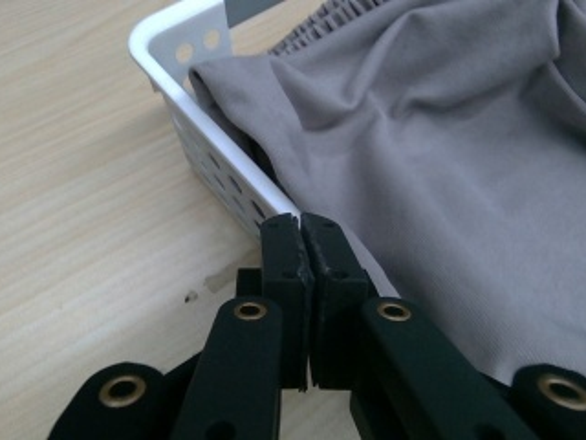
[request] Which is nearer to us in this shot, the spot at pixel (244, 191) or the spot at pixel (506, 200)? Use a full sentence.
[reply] Weighing the spot at pixel (244, 191) against the spot at pixel (506, 200) for camera distance, the nearer is the spot at pixel (244, 191).
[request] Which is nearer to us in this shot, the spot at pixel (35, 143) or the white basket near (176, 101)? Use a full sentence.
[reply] Weighing the spot at pixel (35, 143) against the white basket near (176, 101) for camera distance, the nearer is the white basket near (176, 101).
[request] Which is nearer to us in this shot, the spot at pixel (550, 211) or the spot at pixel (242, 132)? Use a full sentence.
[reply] Weighing the spot at pixel (550, 211) against the spot at pixel (242, 132) for camera distance, the nearer is the spot at pixel (242, 132).
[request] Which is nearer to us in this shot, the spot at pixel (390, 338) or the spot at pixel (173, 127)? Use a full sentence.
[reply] Weighing the spot at pixel (390, 338) against the spot at pixel (173, 127) for camera distance, the nearer is the spot at pixel (390, 338).
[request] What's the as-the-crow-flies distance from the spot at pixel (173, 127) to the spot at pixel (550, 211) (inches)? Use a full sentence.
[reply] The distance of the spot at pixel (173, 127) from the spot at pixel (550, 211) is about 7.5 in.
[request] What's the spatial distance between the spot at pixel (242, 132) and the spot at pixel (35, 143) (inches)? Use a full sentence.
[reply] A straight line from the spot at pixel (242, 132) to the spot at pixel (35, 143) would be 6.3 in long.
